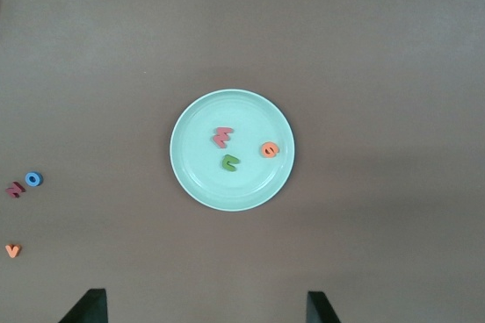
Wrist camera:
In the gripper's frame, the round mint-green plate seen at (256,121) sits relative to its pointing line, up or down, at 0.10m up.
With respect to the gripper tips, the lateral displacement of the round mint-green plate is 0.05m right.
Projected onto the approach axis, the distance from the fingertips to the round mint-green plate comes to 0.40m.
